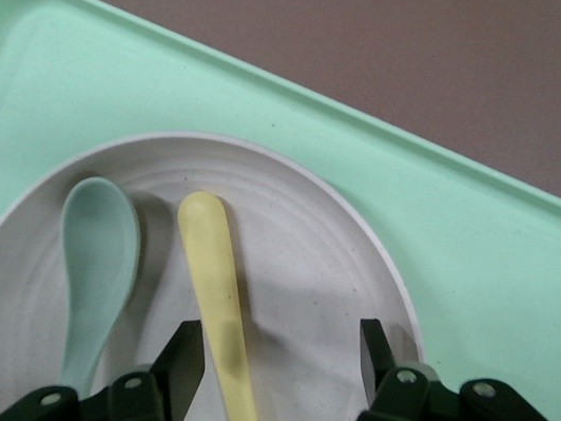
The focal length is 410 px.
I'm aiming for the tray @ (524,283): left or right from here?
right
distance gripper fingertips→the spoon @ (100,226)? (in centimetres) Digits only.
8.9
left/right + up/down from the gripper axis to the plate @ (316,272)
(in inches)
0.6 right and 0.9 up
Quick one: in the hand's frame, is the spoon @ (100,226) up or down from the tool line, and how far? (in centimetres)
4.4 up
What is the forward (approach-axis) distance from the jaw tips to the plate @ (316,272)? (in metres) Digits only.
0.018
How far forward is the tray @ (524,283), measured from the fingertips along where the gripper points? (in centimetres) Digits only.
0.9
